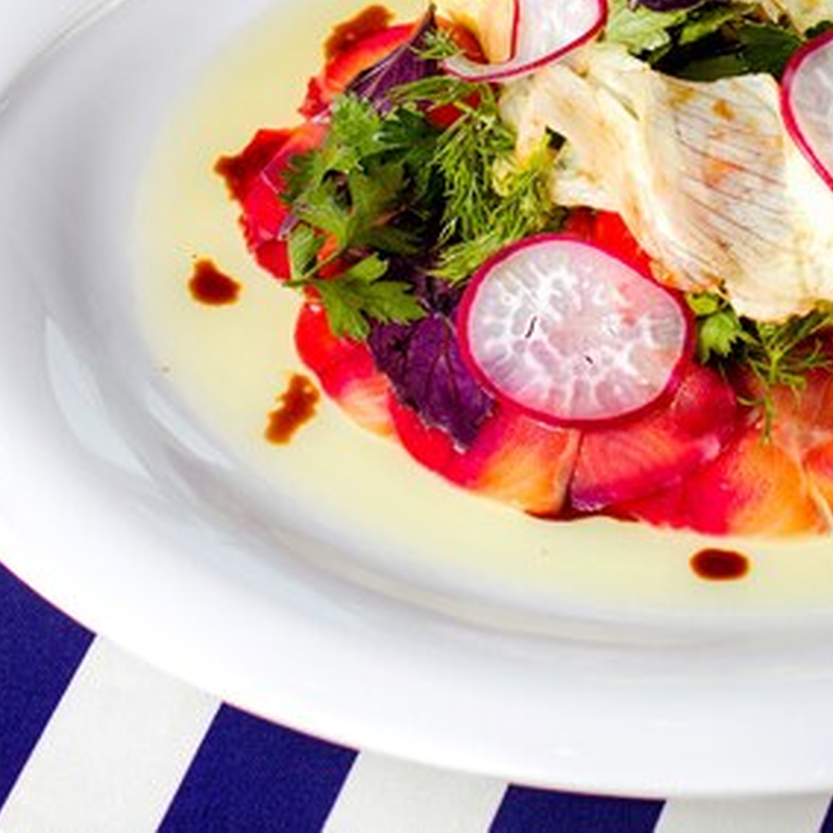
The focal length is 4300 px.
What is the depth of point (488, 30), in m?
0.676
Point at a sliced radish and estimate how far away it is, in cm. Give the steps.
Position in the image: (573, 332)
Opposite edges: (461, 303), (687, 362)
Apparent size = √((687 − 461)² + (362 − 303)²) = 234 px
Real size ≈ 3.5 cm
Depth = focal length × real size / apparent size = 4300 × 3.5 / 234 = 64.3 cm
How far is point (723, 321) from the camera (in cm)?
64.7
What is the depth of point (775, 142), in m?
0.647
